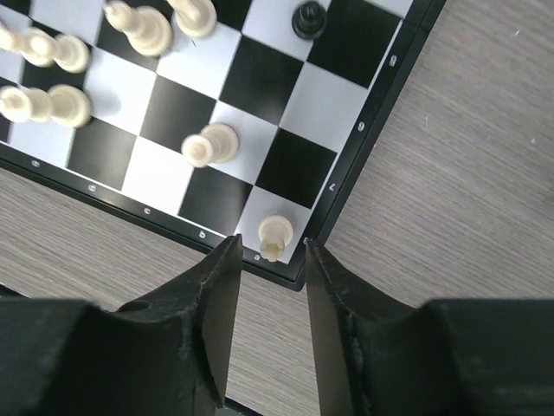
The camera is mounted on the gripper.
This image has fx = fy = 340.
- Name the object, the square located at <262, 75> or the small cream-white plastic pawn located at <275, 231>, that is farther from the gripper's fingertips.
= square
- Is the gap between the gripper fingertips and the white pawn located at <216, 143> at most 0.038 m, measured in a straight line?
= Nope.
- Please say whether the black-and-white checkered chessboard located at <306, 104> appears left or right of the white pawn located at <216, 143> in the photo.
= right
- The black-and-white checkered chessboard located at <306, 104> stays where it is. Does the small cream-white plastic pawn located at <275, 231> need to move up or down in the image to get there?
= up
